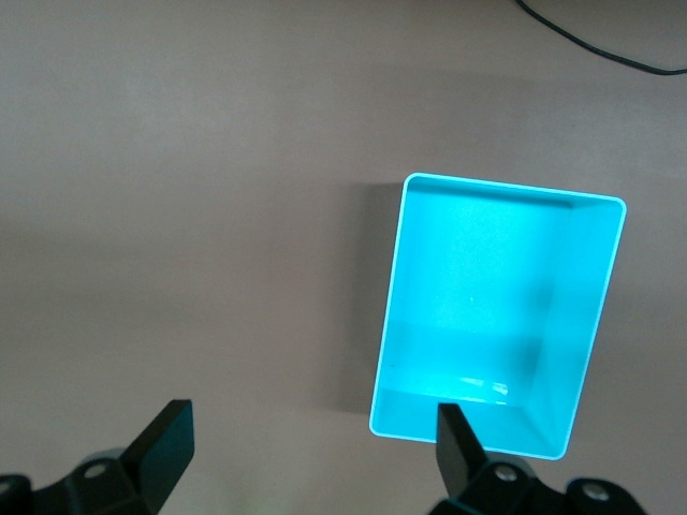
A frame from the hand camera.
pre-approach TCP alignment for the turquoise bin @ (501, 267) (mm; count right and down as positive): 215, -6
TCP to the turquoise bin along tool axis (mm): 372
